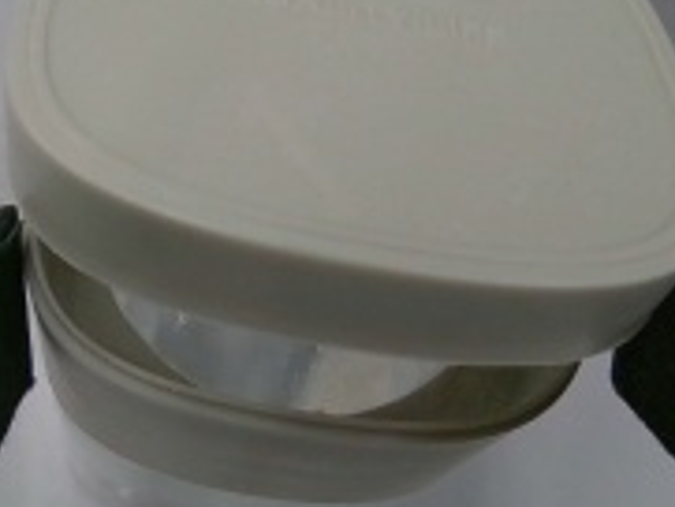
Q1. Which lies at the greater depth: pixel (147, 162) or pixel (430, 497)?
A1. pixel (430, 497)

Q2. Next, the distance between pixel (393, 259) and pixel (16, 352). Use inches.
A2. 1.8

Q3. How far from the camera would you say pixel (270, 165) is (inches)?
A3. 2.9

